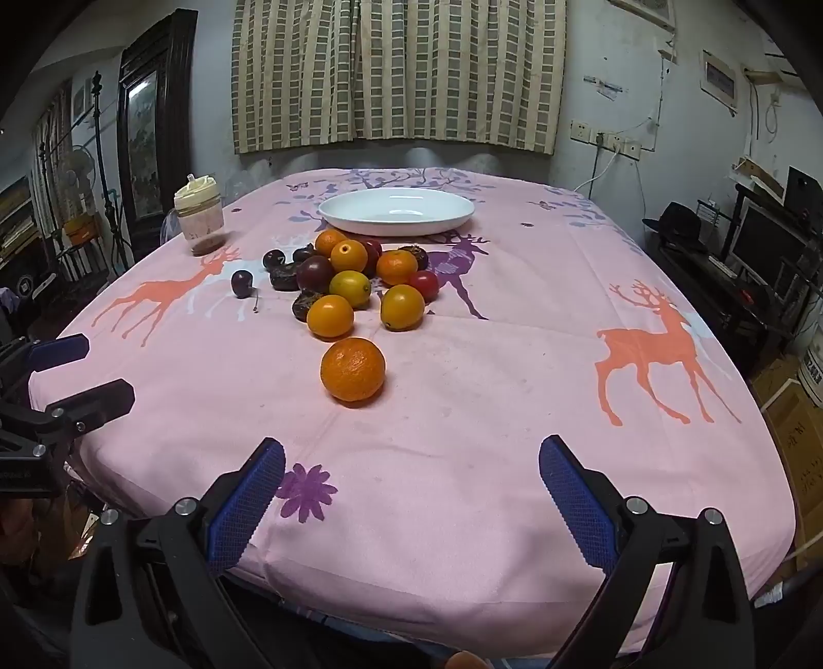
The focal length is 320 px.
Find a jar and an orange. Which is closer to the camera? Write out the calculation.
Jar: pixel (198, 207), depth ≈ 37.4 cm
Orange: pixel (353, 365), depth ≈ 19.8 cm
Depths: 19.8 < 37.4
Closer: orange
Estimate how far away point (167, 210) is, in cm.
119.0
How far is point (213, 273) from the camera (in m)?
0.36
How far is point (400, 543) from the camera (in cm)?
12.7
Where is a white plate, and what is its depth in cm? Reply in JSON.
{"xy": [381, 212], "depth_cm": 52.6}
